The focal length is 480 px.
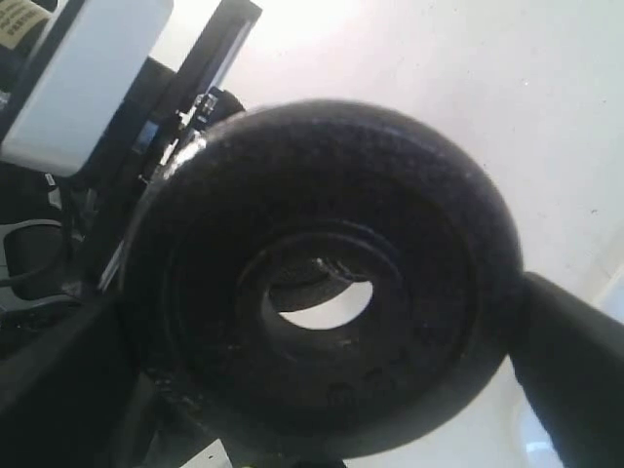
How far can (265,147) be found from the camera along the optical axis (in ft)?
0.292

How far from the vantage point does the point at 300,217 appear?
0.094m

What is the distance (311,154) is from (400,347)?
0.045 m

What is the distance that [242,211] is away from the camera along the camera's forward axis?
92 mm

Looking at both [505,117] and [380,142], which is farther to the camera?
[505,117]

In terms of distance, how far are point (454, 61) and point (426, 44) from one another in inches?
1.07

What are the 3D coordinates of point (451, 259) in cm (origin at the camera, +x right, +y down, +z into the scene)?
(2.8, 0.9, 9.5)

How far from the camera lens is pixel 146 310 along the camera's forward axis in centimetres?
9.7

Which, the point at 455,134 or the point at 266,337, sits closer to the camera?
the point at 266,337

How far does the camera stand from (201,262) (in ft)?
0.312

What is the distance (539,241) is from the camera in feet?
0.848

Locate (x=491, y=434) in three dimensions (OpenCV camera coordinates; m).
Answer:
(0.102, 0.125, 0.274)

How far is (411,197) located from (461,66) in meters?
0.237

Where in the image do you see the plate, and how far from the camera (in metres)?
(409, 224), 0.094 metres

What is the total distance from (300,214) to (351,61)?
30.4 centimetres

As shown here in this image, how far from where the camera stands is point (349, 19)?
1.235 feet

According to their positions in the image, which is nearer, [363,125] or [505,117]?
[363,125]

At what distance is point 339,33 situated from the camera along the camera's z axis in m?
0.385
